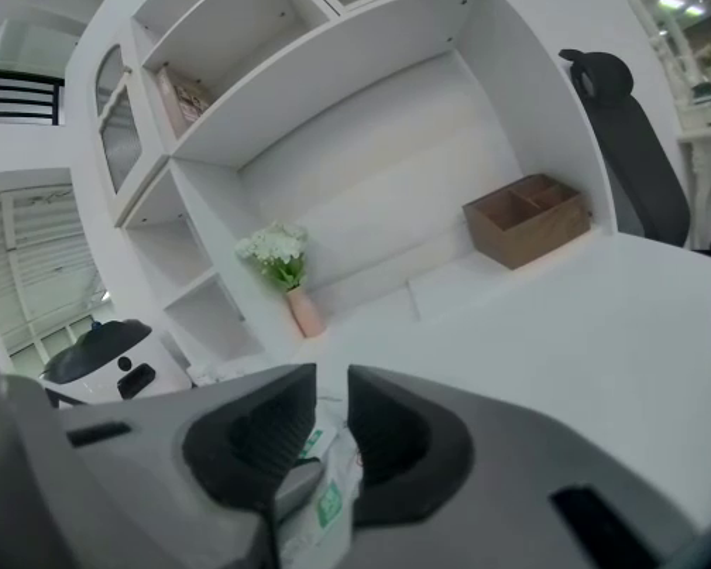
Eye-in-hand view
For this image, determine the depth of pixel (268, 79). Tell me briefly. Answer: Close to 243 mm.
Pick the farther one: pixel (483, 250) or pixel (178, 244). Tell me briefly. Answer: Pixel (178, 244) sits farther back.
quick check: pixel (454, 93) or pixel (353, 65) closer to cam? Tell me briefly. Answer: Pixel (353, 65).
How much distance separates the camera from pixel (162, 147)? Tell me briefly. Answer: Depth: 261 mm.
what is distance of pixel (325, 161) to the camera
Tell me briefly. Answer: Estimated at 477 mm.
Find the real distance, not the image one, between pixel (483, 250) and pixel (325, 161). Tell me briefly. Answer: I get 431 mm.
